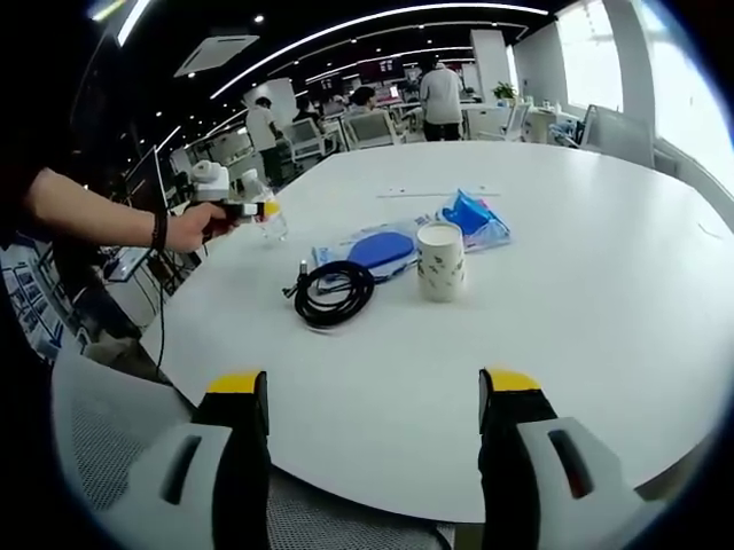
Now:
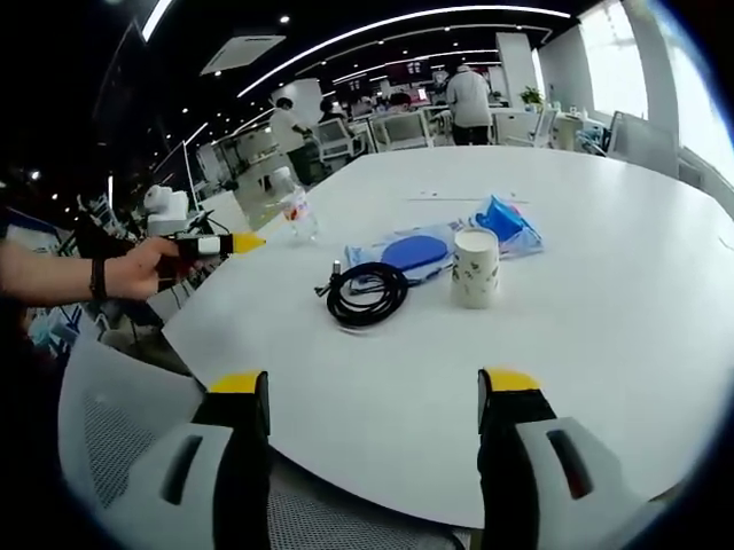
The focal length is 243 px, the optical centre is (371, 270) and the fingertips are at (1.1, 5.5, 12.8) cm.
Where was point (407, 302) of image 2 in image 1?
[374, 299]
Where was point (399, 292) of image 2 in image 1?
[365, 290]
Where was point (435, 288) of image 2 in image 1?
[401, 284]
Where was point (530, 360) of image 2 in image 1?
[505, 354]
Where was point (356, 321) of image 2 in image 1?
[323, 320]
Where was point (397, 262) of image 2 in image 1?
[363, 260]
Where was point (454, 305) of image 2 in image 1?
[421, 300]
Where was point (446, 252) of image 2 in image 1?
[412, 248]
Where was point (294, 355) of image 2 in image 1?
[266, 358]
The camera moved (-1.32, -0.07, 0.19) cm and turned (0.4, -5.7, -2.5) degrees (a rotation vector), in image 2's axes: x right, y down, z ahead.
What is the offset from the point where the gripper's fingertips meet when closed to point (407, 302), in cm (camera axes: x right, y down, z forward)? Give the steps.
Same point in image 1: (374, 299)
Lens distortion: small
Corrected for the turn = (374, 299) rotated by (-0.4, 5.7, 2.5) degrees = (397, 302)
Parallax in x = 397 - 407 = -10 px
Pixels from centre = 397 - 371 = 26 px
Depth = (focal length * move right - pixels from centre * move ahead) / parallax = (243 * (-1.32) - 26 * 0.19) / (-10) = (-320.76 - 4.94) / (-10) = -325.7 / (-10) = 32.6 cm
Right of the camera ~ 5.0 cm
Down from the camera ~ 4.3 cm
Offset = (right, down, depth) - fingertips = (5.0, 4.3, 32.6) - (1.1, 5.5, 12.8) = (3.9, -1.2, 19.8) cm
Would closing now pinch that exact spot? no
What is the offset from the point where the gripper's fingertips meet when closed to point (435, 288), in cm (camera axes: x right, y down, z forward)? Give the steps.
Same point in image 1: (401, 284)
Lens distortion: small
Corrected for the turn = (401, 284) rotated by (-0.4, 5.7, 2.5) degrees = (425, 288)
Parallax in x = 425 - 435 = -10 px
Pixels from centre = 425 - 371 = 54 px
Depth = (focal length * move right - pixels from centre * move ahead) / parallax = (243 * (-1.32) - 54 * 0.19) / (-10) = (-320.76 - 10.26) / (-10) = -331.02 / (-10) = 33.1 cm
Right of the camera ~ 8.9 cm
Down from the camera ~ 2.4 cm
Offset = (right, down, depth) - fingertips = (8.9, 2.4, 33.1) - (1.1, 5.5, 12.8) = (7.8, -3.1, 20.3) cm
Would closing now pinch that exact spot? no
